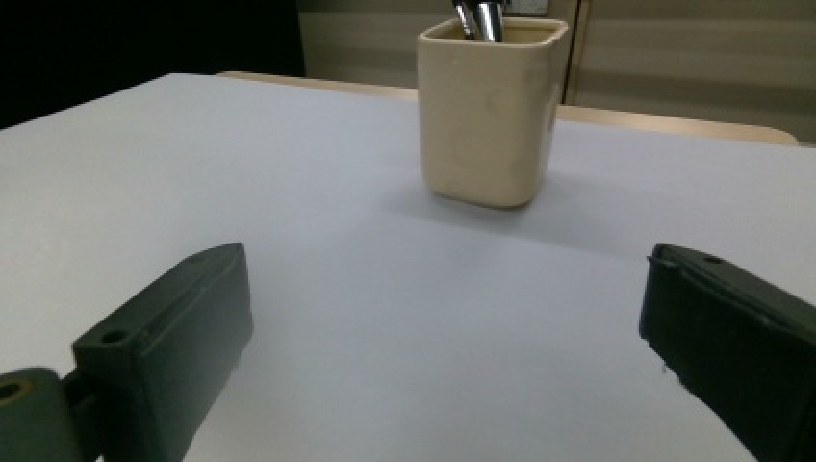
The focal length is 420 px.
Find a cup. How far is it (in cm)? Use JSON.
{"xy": [487, 81], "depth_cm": 23.8}
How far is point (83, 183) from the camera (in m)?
0.358
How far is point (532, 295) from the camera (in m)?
0.222
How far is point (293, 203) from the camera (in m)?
0.313
